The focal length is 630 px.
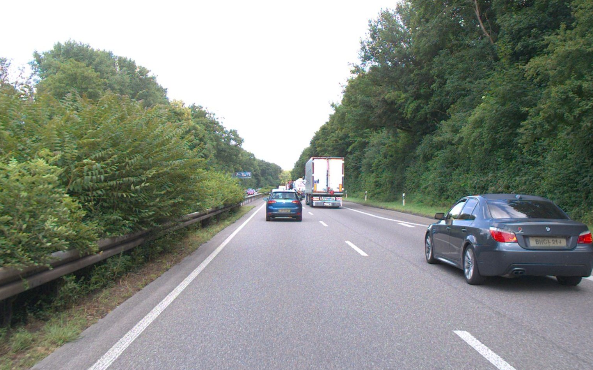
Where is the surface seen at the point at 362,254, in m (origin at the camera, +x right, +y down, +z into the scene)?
(1.54, 1.56, 14.71)

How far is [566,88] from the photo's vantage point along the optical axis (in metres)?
20.5

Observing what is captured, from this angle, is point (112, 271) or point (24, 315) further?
point (112, 271)

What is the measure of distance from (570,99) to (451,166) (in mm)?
22857

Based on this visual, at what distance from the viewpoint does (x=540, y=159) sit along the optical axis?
93.0 feet

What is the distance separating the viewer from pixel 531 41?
109 ft

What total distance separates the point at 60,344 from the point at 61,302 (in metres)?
1.56

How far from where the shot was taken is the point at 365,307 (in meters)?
8.44

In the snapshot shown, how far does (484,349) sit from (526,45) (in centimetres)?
3114

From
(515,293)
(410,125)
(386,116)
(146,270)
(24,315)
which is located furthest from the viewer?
(410,125)

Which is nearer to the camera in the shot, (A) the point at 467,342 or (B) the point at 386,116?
(A) the point at 467,342

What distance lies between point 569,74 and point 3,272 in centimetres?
2007

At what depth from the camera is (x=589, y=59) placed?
24.1 metres

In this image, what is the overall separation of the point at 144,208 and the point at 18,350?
193 inches

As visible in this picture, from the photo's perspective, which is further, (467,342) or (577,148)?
(577,148)

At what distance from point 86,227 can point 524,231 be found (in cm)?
589

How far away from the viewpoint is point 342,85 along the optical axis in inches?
2301

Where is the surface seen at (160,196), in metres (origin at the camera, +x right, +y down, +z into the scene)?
(-2.68, 0.21, 12.46)

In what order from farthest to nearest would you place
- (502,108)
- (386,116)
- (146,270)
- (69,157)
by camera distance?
(386,116) > (502,108) > (146,270) > (69,157)

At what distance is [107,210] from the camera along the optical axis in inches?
388

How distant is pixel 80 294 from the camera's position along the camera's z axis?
858 centimetres

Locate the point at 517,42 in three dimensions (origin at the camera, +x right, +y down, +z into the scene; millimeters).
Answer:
(12066, -7436, 34398)

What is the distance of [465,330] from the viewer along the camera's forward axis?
271 inches
